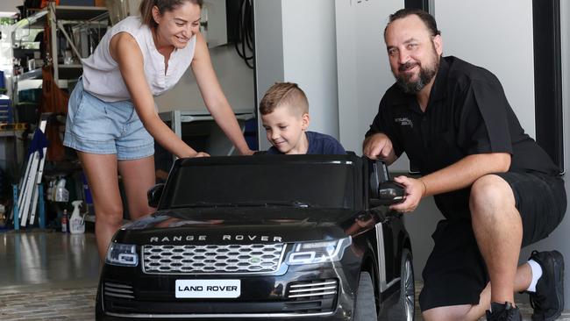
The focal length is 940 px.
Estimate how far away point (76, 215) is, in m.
10.375
